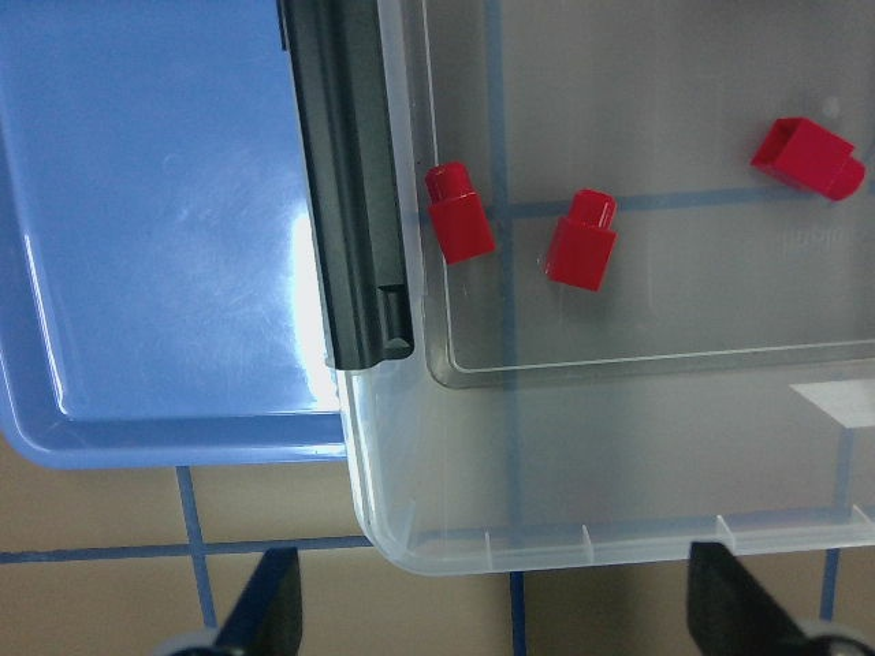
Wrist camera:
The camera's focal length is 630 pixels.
Input: How far should the end effector advance along its axis to be level with the red block at (584, 239), in m?
Output: 0.225
Input: quick check: the red block at (584, 239) left or right of the tool tip
Output: right
Input: Where does the red block at (584, 239) lie vertically with respect to the gripper's line of approach, according to the wrist camera, in m?
Output: up by 0.086
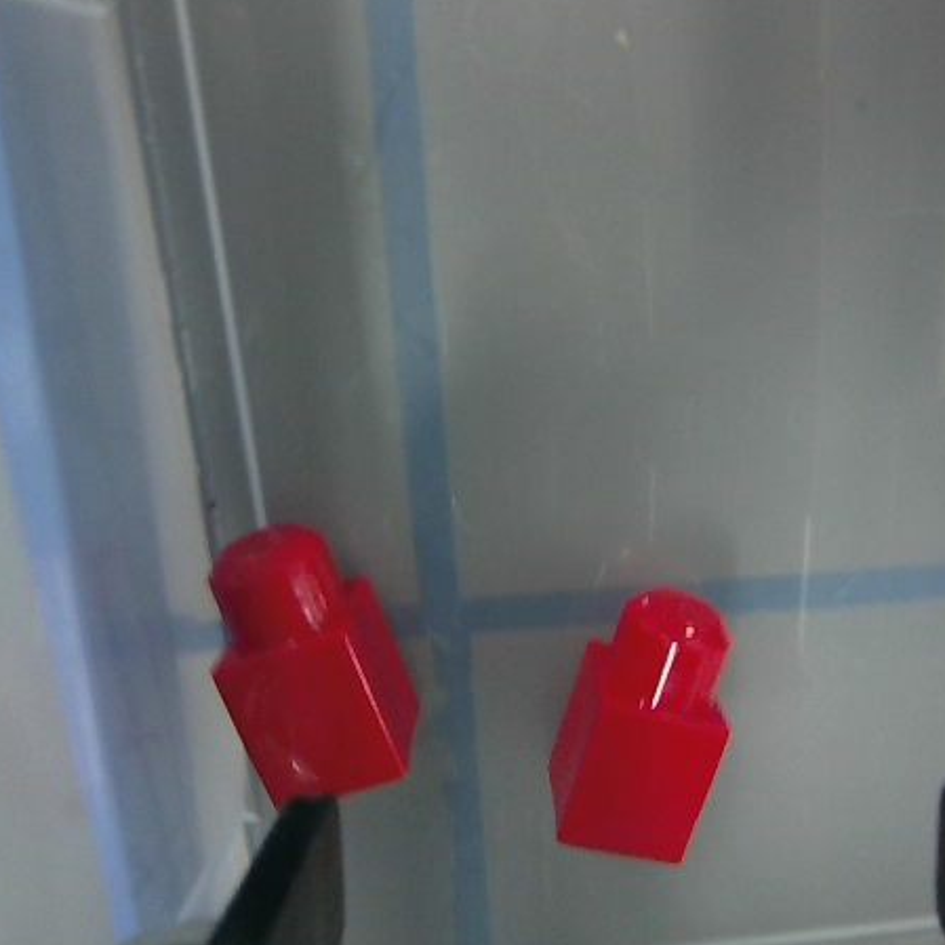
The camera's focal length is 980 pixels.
Input: How far should the end effector advance along its axis to be level with the red block at (642, 739), in m?
Output: 0.053
